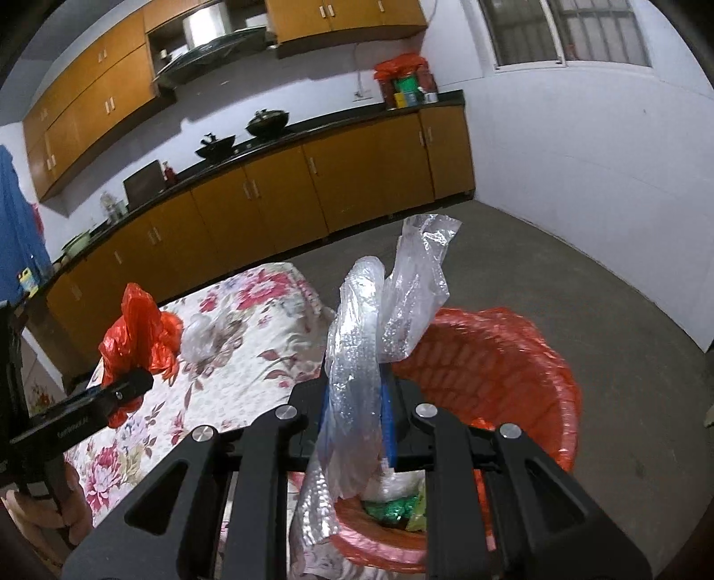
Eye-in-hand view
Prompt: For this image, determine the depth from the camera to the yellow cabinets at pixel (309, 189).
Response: approx. 63.6 inches

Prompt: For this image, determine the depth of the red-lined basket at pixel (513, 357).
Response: approx. 10.5 inches

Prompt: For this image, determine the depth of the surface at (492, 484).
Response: approx. 2.1 inches

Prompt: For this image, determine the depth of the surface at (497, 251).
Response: approx. 50.7 inches

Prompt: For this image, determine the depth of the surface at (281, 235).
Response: approx. 67.8 inches

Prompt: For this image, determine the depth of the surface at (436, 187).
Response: approx. 71.1 inches

